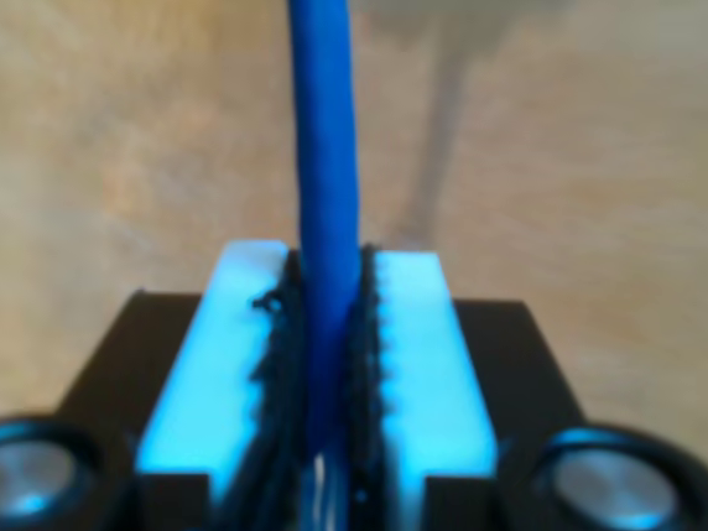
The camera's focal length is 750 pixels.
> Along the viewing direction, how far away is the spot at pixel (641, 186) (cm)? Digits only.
21.9
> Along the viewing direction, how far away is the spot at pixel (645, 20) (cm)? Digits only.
20.1
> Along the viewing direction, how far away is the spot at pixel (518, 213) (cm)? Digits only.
22.7
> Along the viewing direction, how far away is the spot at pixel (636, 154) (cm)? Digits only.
21.5
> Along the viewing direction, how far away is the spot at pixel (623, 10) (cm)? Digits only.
20.0
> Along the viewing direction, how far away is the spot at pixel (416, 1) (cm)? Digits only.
20.4
